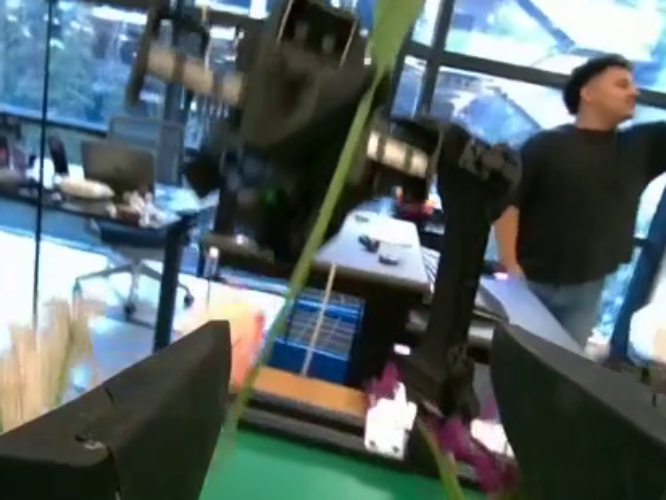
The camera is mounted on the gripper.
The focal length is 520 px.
### The spot at pixel (18,270) and the spot at pixel (399,237): distance? I need it in m. Digits only.
2.85

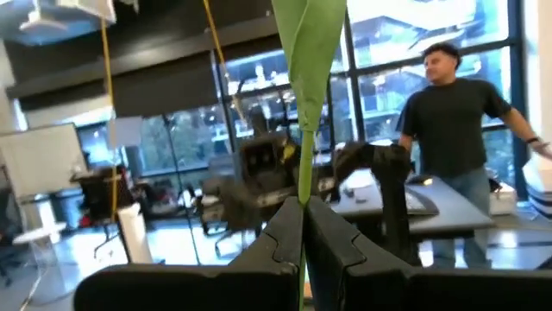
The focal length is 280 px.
### The spot at pixel (251,86) and the spot at pixel (85,126): distance? I need it in m. Digits only.
2.32

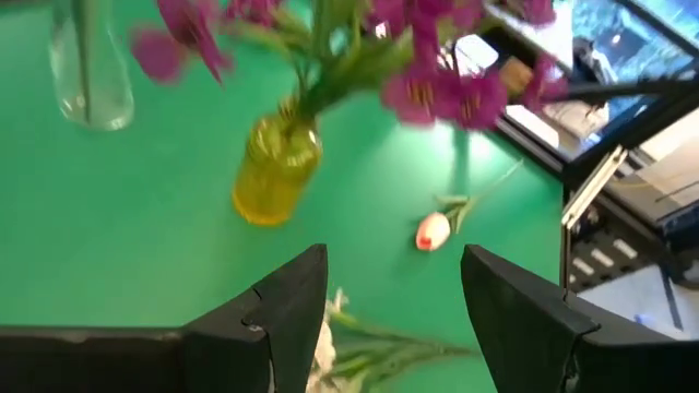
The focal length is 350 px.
### The spot at pixel (189,209) and the spot at pixel (317,258): distance? I need it in m. Digits only.
0.28

